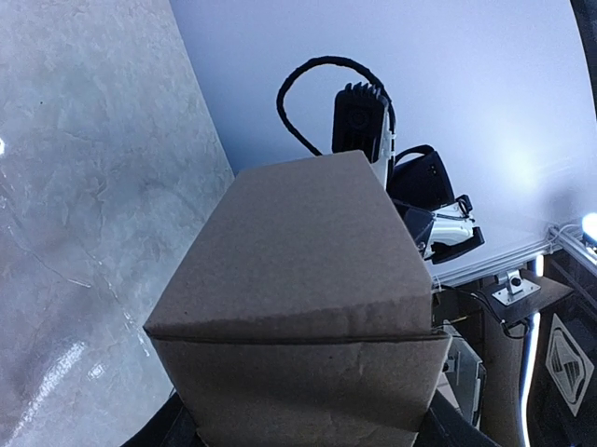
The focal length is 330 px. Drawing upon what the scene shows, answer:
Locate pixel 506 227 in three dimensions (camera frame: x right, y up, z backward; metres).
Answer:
(0.518, -0.009, -0.712)

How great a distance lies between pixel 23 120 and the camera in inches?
7.96

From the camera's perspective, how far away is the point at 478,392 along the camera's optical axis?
0.569 meters

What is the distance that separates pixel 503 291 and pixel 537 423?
4.681 m

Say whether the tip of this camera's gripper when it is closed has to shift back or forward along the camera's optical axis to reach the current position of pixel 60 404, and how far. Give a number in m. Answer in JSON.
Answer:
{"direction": "forward", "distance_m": 0.078}

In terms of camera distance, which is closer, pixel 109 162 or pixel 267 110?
pixel 109 162

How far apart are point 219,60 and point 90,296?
579 millimetres

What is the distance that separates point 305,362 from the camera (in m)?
0.060

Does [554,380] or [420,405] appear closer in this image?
[420,405]

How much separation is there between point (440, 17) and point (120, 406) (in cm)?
82.4

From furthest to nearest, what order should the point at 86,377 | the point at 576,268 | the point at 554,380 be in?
1. the point at 554,380
2. the point at 576,268
3. the point at 86,377

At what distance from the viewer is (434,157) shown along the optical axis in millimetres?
301

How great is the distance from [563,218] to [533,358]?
406.8 cm

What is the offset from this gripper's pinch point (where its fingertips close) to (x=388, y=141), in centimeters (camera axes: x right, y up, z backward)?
(6.3, 11.1, -13.4)

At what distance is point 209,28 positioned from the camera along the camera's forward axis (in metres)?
0.617

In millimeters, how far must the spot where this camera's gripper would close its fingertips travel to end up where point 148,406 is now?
253

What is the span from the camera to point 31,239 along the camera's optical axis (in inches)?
7.71

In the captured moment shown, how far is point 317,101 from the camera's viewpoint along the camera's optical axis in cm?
65.6

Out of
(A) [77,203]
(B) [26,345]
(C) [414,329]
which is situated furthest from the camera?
(A) [77,203]

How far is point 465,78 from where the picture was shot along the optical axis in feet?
1.977

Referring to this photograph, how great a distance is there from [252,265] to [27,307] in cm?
22.1

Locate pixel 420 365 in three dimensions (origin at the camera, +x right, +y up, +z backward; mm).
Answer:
(25, -30, -61)

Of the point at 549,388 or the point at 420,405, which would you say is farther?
the point at 549,388

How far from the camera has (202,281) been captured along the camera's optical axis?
0.070m

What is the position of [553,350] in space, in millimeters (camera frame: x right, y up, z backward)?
(3099, -1544, -2973)

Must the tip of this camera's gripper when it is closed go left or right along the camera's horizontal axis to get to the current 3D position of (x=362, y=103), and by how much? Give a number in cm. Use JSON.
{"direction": "right", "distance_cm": 4.0}

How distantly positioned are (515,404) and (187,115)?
5351 millimetres
